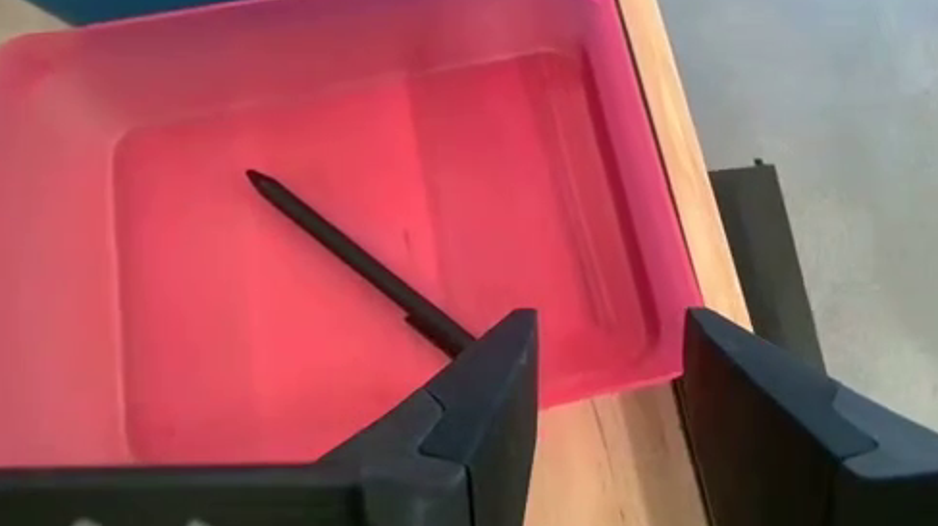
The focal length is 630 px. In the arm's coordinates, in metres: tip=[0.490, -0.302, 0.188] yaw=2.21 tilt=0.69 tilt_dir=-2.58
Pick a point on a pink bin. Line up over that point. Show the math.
Pink bin: at (49, 72)
Where the gripper would land: (560, 394)
Gap right in the picture ≈ -0.219 m
Gap up in the picture ≈ 0.126 m
Picture right, in the arm's axes = (cos(yaw), sin(yaw)) = (cos(2.21), sin(2.21)) = (-0.597, 0.803)
Picture up, in the arm's axes = (-sin(yaw), cos(yaw)) = (-0.803, -0.597)
Move = gap right × picture right + gap up × picture up = -0.219 × (-0.597, 0.803) + 0.126 × (-0.803, -0.597) = (0.030, -0.251) m
New position = tip + move = (0.490, -0.302) + (0.030, -0.251) = (0.520, -0.553) m
Distance to move = √(0.030² + (-0.251)²) = 0.253 m
Already lined up (within 0.02 m)? 0.253 ≥ 0.02, so no
